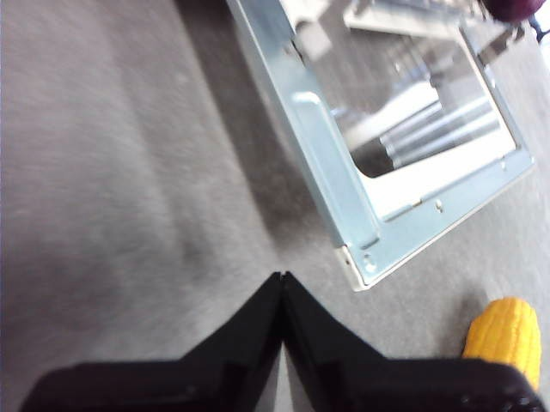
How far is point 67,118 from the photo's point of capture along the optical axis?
150 mm

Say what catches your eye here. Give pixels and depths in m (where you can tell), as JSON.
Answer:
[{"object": "eggplant", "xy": [515, 9]}, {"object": "lowered oven door", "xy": [344, 207], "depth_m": 0.160}, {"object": "table", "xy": [113, 197], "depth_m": 0.152}]

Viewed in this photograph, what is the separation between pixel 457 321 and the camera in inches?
10.96

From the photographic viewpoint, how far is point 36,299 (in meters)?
0.126

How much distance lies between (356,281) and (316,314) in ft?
0.195

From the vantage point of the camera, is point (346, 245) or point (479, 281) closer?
point (346, 245)

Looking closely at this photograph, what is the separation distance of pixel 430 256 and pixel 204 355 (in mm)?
237

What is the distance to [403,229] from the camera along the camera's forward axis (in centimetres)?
18.1

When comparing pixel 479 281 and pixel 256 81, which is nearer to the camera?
pixel 256 81

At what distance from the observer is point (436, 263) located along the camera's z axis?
0.285 meters

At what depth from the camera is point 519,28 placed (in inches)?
12.50

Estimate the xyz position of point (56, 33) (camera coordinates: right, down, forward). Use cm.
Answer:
(-9.1, -7.0, 15.8)

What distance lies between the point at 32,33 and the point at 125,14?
45 millimetres

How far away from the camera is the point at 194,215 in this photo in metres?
0.172

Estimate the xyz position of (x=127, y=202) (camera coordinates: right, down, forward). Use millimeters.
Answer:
(-61, -2, 155)

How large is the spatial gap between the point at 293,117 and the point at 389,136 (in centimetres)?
16.3

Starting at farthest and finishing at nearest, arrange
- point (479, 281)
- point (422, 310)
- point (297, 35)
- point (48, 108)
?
point (479, 281), point (422, 310), point (297, 35), point (48, 108)

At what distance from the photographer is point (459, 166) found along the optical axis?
0.814 ft
